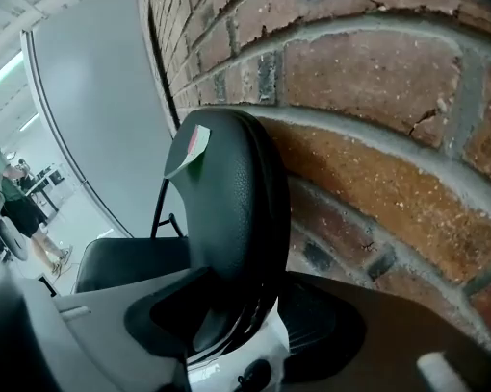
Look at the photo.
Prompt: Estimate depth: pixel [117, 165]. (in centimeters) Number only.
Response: 55.2

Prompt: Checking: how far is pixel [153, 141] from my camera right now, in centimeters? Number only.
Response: 59.8

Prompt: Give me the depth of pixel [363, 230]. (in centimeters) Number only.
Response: 8.3

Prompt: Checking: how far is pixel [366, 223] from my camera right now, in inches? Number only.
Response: 3.1

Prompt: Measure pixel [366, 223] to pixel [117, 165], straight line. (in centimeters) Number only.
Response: 85.2

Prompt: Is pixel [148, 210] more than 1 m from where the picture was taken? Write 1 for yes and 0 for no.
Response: 0

